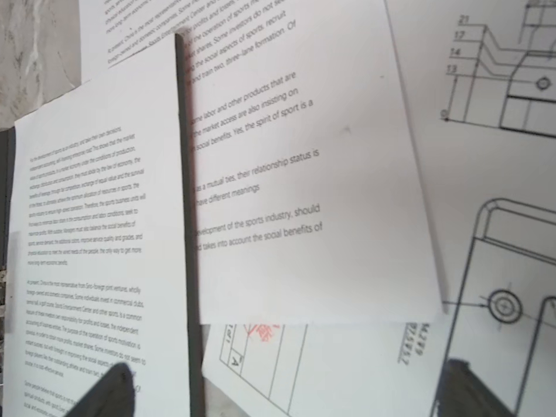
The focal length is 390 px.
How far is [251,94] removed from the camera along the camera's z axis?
166mm

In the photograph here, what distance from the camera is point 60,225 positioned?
0.270m

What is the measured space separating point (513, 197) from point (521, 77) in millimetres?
31

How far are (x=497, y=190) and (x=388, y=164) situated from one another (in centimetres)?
3.3

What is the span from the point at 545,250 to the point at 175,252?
0.493 feet

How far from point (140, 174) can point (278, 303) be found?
104mm

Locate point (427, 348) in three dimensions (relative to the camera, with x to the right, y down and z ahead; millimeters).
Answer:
(46, 39, 124)

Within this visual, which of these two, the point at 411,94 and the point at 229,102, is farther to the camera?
the point at 229,102

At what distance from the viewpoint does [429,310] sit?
12.3 centimetres

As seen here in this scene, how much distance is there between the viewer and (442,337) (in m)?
0.121

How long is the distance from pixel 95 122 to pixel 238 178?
0.409ft

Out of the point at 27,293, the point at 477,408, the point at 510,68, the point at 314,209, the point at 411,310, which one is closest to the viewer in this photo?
the point at 477,408

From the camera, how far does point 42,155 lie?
289 mm

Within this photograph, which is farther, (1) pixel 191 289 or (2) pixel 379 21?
(1) pixel 191 289

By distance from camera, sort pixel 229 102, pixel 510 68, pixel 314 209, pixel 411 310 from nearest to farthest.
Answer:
pixel 510 68 < pixel 411 310 < pixel 314 209 < pixel 229 102

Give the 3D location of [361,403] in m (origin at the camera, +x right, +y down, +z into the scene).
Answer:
(0.028, 0.060, 0.139)

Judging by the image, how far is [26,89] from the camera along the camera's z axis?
31.9 centimetres

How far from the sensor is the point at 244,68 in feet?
0.555

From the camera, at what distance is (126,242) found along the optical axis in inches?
8.71

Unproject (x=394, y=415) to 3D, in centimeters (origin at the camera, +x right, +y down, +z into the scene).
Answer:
(3.7, 6.0, 13.2)

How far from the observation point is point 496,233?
0.111 meters

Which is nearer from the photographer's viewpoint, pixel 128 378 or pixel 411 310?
pixel 128 378

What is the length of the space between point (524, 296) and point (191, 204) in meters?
0.138
